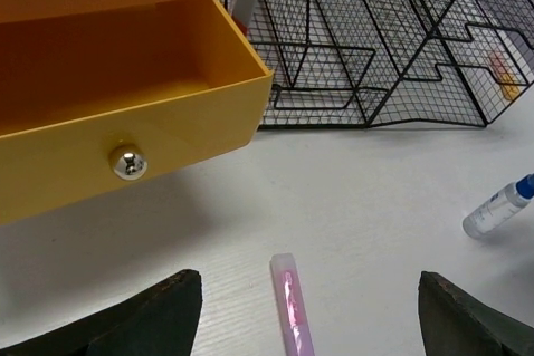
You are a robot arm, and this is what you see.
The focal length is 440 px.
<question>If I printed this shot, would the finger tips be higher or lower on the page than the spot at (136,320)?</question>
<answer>higher</answer>
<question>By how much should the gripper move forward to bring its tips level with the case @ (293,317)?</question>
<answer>about 113 mm</answer>
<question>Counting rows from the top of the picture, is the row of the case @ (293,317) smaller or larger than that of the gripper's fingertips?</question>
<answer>larger</answer>
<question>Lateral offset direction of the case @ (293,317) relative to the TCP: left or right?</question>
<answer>left</answer>
